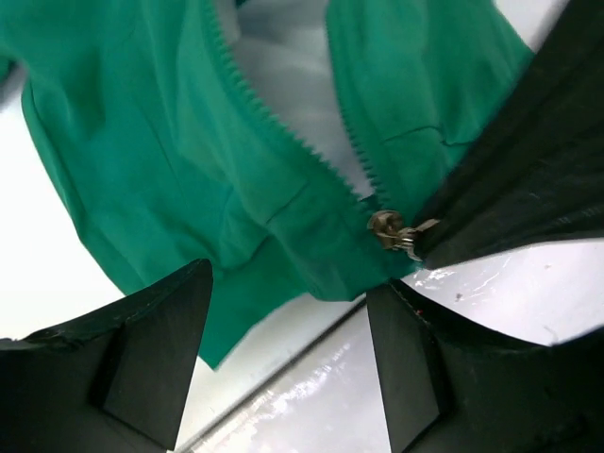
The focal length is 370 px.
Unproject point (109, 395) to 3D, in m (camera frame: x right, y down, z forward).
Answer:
(-0.038, 0.033, 0.073)

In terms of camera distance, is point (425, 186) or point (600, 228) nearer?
point (600, 228)

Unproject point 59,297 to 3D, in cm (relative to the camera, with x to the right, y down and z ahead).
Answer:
(-16.9, 4.7, 25.7)

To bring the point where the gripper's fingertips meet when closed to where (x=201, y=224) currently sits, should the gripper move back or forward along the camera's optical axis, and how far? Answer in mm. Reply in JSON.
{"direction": "forward", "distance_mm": 96}

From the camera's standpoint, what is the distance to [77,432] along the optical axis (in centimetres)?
6.8

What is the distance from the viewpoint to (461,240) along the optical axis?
9.6cm

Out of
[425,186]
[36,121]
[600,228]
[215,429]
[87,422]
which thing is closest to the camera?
[87,422]

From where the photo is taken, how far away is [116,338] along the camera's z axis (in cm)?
7.7

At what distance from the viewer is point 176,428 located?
0.112m

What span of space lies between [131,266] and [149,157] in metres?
0.073

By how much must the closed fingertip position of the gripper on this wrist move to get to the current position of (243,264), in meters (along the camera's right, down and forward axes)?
(-0.033, 0.007, 0.100)

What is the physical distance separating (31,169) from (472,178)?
28.0cm

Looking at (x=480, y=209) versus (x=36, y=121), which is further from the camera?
(x=36, y=121)

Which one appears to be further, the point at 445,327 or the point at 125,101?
the point at 125,101

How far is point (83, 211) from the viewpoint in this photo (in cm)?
23.9

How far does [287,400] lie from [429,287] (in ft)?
0.472

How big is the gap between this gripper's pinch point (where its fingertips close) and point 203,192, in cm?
11.8

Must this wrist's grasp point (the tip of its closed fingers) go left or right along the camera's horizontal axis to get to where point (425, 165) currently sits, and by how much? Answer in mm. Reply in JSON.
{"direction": "right", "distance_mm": 49}

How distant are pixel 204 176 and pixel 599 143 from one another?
209 mm

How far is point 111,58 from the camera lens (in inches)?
9.02

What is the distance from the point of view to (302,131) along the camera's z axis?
0.281 m

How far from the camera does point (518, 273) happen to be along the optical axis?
0.314 meters

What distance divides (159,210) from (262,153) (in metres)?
0.146

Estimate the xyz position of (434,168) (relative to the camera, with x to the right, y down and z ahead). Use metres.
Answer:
(0.046, -0.021, 0.129)

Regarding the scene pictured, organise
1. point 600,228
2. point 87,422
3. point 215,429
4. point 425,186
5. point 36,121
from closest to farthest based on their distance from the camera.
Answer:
point 87,422 → point 600,228 → point 425,186 → point 36,121 → point 215,429

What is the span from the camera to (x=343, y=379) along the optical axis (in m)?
0.292

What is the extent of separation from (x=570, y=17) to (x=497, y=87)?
202 millimetres
